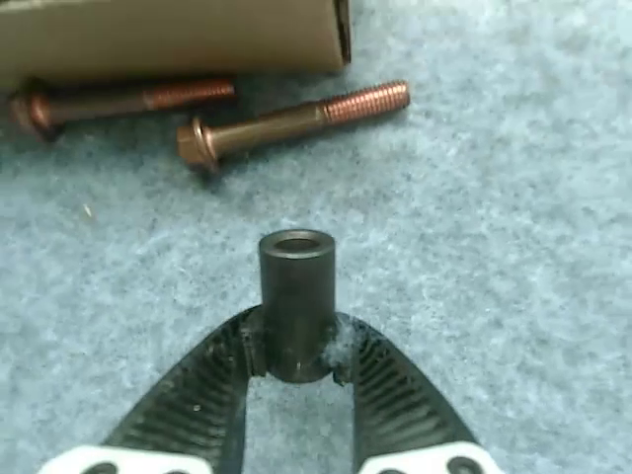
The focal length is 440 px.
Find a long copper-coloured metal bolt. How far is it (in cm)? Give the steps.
Location: (202, 145)
Edge pixels: (178, 150), (402, 108)
Apparent size = √((402 − 178)² + (150 − 108)²) = 228 px
True size ≈ 7.3 cm
Depth = focal length × true size ÷ apparent size = 440 × 7.3 ÷ 228 = 14.1 cm
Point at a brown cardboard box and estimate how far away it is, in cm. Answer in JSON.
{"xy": [60, 41], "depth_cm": 12.4}
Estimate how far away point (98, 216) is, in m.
0.16
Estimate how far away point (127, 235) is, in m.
0.16
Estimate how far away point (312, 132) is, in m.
0.15
